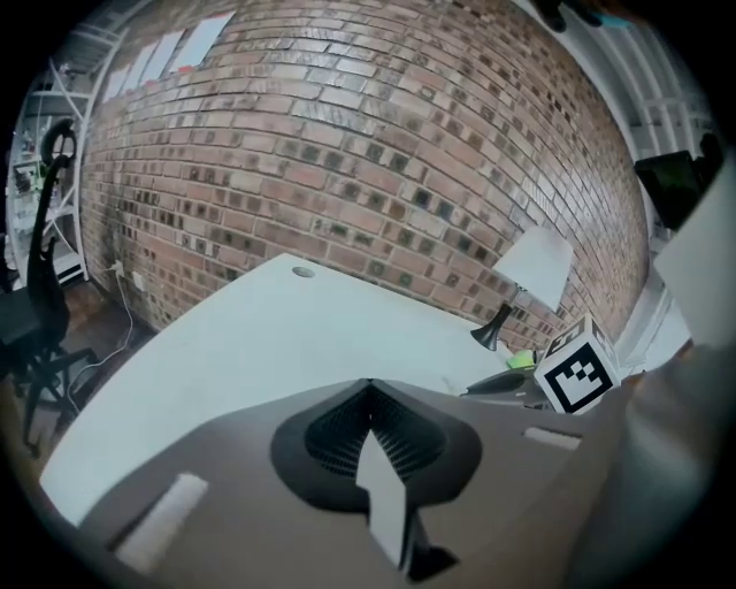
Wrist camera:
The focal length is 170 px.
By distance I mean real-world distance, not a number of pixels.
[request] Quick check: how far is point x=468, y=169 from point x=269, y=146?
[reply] 0.564 m.
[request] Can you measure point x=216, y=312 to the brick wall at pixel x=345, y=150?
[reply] 0.465 m.
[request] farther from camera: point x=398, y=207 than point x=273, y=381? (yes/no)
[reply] Yes.
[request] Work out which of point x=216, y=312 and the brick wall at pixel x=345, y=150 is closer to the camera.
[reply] Point x=216, y=312.
